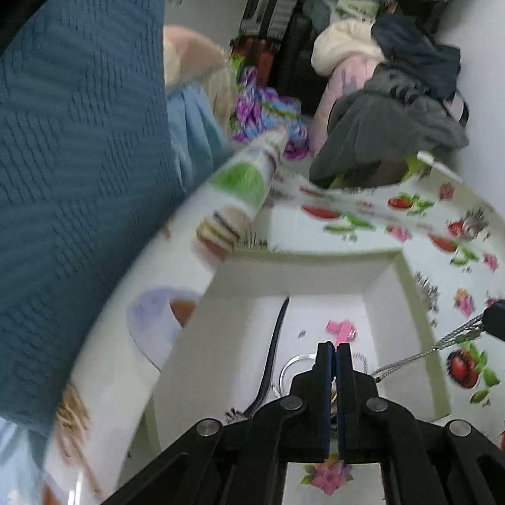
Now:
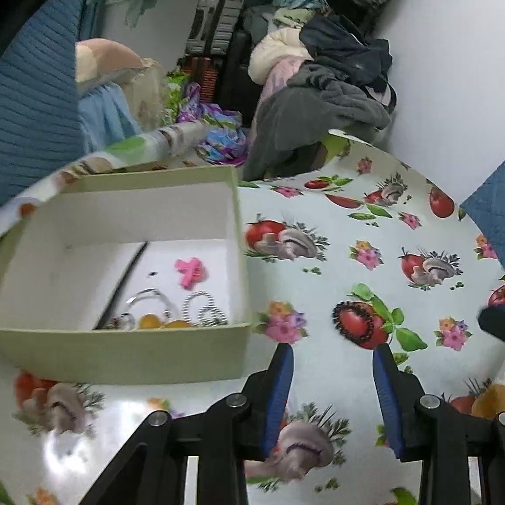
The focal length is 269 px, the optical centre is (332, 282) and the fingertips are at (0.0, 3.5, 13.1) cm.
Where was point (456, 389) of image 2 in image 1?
out of view
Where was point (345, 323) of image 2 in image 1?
[453, 369]
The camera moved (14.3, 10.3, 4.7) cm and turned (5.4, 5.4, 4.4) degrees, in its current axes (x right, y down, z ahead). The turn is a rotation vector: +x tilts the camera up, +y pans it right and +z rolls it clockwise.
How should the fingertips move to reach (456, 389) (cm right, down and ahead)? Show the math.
Match in image 1: out of view, so can't triangulate
Depth by eye ≈ 30.7 cm
Right of the camera ≈ 16.4 cm
Down from the camera ≈ 14.1 cm
Offset = (right, down, depth) - fingertips = (16.4, 14.1, 30.7) - (0.0, 3.5, 13.1) = (16.4, 10.6, 17.6) cm
Is that point where the fingertips would close? no
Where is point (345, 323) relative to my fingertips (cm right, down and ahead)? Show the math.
Match in image 1: (453, 369)
Lens distortion: too large to triangulate
Depth by eye ≈ 31.2 cm
Right of the camera = (x - centre x) × depth / focal length = (345 - 332) × 31.2 / 269 = 1.5 cm
Down from the camera = (y - centre y) × depth / focal length = (323 - 282) × 31.2 / 269 = 4.8 cm
Offset = (right, down, depth) - fingertips = (1.5, 4.8, 31.2) - (0.0, 3.5, 13.1) = (1.5, 1.3, 18.1) cm
Is that point where the fingertips would close? no
